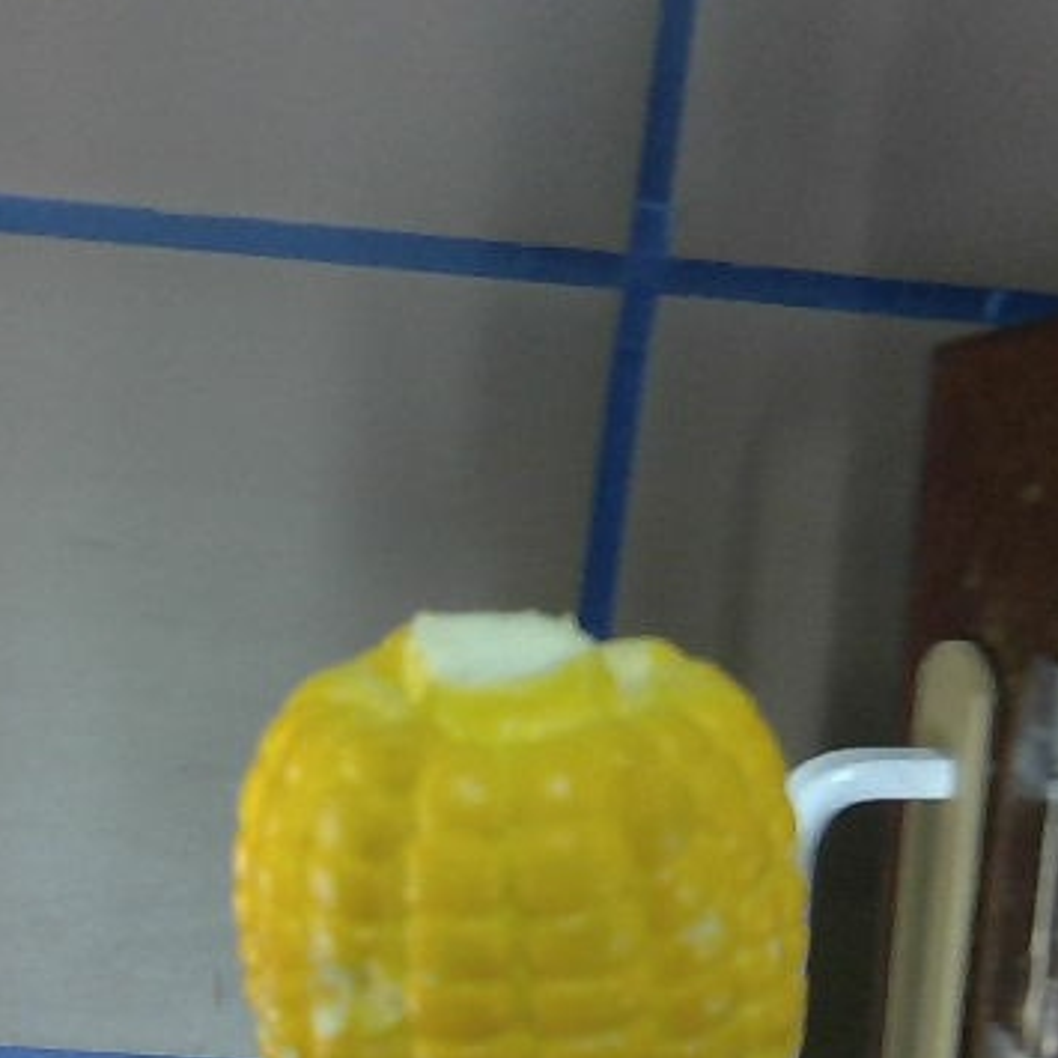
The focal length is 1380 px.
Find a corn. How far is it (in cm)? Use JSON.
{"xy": [526, 898], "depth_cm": 10.1}
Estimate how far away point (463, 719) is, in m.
0.107
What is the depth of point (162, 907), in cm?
40.8
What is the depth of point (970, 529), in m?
0.321
